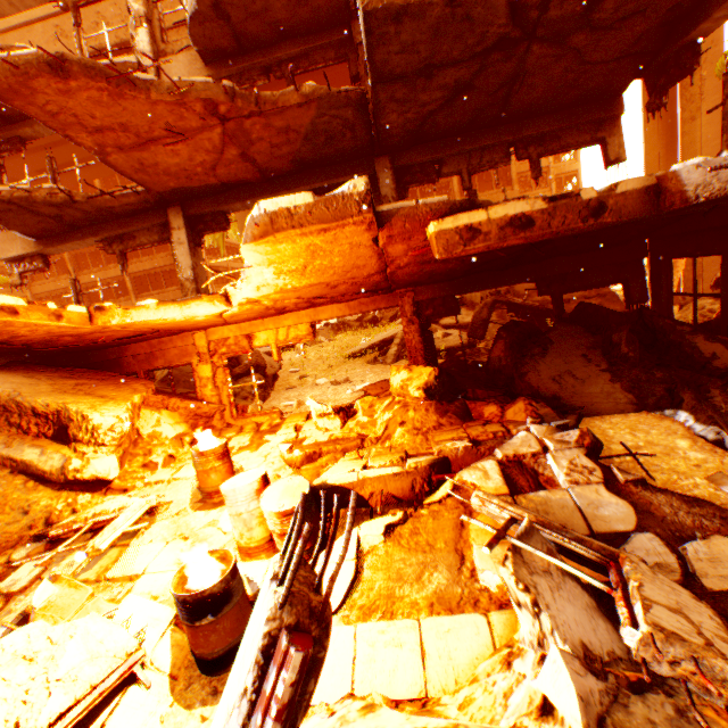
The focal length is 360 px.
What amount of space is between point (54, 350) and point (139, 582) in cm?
633

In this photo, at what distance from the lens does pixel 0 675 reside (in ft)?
8.04

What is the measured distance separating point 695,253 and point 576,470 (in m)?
5.46

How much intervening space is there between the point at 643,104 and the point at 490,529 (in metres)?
28.8

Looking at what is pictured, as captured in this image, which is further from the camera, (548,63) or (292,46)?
(292,46)

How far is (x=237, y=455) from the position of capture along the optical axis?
7.03m

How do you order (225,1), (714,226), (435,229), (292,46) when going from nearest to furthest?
1. (435,229)
2. (714,226)
3. (225,1)
4. (292,46)

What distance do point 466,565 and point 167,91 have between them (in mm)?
7511

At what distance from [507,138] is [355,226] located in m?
6.17

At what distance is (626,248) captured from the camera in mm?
7566

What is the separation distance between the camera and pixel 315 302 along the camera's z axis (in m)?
7.62

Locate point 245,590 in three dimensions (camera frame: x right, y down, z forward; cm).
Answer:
(-108, 206, 330)

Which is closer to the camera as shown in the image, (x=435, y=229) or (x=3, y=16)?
(x=435, y=229)

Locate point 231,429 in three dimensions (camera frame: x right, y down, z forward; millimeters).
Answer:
(-3058, 1509, 8398)

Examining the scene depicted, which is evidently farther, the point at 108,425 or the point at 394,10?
the point at 108,425

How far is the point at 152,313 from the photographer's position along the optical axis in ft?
21.1

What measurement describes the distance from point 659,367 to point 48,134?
14.5m

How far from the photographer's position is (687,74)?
615 cm

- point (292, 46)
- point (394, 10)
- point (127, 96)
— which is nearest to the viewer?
point (394, 10)

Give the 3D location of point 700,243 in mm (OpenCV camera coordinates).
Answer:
(5876, -2098, 6363)

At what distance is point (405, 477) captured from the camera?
4.44 metres

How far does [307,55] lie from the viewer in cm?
830

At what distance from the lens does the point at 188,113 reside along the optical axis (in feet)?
19.1
